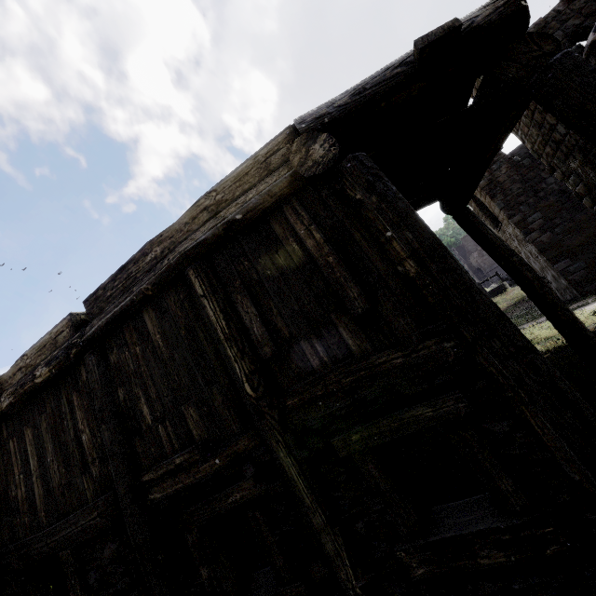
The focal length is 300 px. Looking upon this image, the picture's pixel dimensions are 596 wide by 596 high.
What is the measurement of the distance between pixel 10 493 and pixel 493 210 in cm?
2389

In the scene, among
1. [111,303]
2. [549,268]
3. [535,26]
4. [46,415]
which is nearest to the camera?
[111,303]

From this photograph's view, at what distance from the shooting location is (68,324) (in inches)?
199

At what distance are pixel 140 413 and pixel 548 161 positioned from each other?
1440cm

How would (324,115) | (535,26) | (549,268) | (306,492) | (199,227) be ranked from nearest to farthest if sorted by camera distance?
1. (306,492)
2. (324,115)
3. (199,227)
4. (535,26)
5. (549,268)

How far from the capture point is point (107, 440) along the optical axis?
4.25 meters

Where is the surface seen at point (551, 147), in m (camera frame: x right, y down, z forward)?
(8.39, -4.97, 9.85)

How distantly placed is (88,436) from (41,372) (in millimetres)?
1481

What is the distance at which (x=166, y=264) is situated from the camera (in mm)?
4195

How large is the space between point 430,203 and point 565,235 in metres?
14.1

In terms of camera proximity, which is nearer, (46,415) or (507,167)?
(46,415)

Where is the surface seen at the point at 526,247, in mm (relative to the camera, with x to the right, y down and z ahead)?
(13821, -3068, 18016)

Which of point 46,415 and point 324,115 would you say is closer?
point 324,115

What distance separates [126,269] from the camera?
15.1 ft

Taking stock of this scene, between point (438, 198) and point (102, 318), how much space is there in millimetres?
7497

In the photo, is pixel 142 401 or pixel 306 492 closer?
pixel 306 492

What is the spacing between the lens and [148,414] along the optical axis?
418cm

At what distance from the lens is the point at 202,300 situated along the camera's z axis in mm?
3883

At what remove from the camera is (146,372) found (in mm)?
4273

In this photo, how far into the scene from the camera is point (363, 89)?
3.29 meters

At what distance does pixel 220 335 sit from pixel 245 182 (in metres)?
2.01

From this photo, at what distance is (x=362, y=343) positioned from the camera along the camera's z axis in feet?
10.5

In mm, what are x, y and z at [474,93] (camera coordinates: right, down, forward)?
(6972, -8076, 11773)
